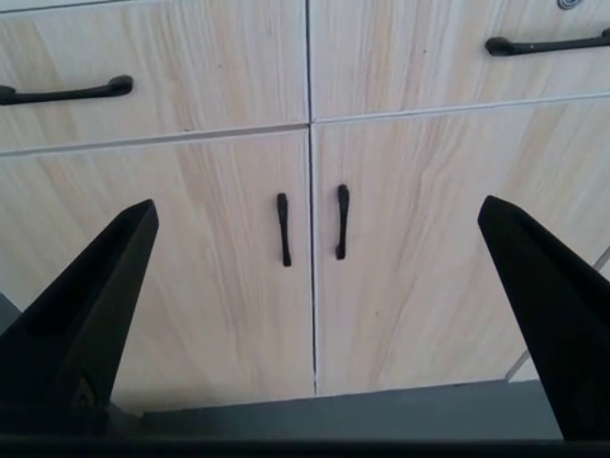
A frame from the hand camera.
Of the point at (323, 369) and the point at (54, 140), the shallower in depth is the point at (54, 140).
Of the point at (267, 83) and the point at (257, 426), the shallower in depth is the point at (267, 83).
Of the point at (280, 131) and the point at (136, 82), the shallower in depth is the point at (136, 82).
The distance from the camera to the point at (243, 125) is 404 mm.
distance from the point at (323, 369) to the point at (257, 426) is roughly 219 mm
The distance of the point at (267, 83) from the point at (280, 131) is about 53 mm.
